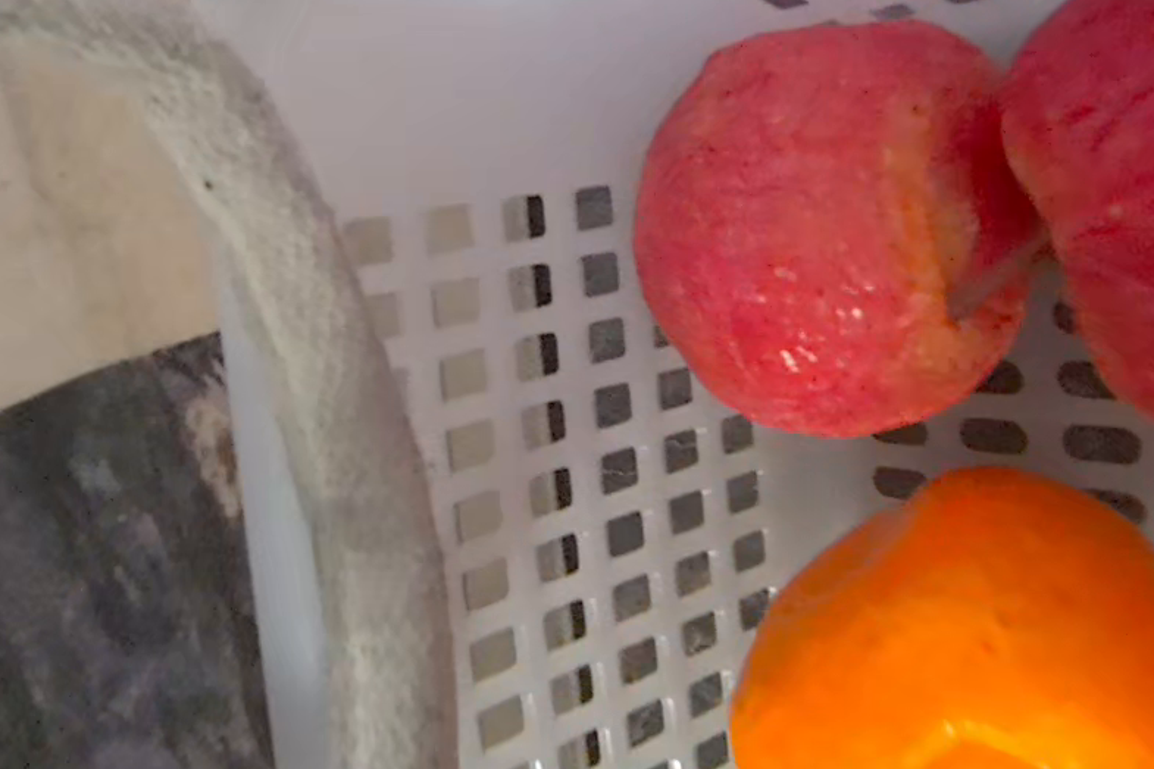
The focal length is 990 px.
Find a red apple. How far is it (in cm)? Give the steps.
Position in the image: (829, 202)
Endpoints: (778, 32), (887, 428)
Size in pixels = sqrt((887 - 778)^2 + (428 - 32)^2) = 411 px
Real size ≈ 5.2 cm
Distance from the camera = focal length * real size / size in pixels = 990 * 5.2 / 411 = 12.5 cm
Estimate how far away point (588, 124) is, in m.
0.155
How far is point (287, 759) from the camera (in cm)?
14.5
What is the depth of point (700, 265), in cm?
13.6
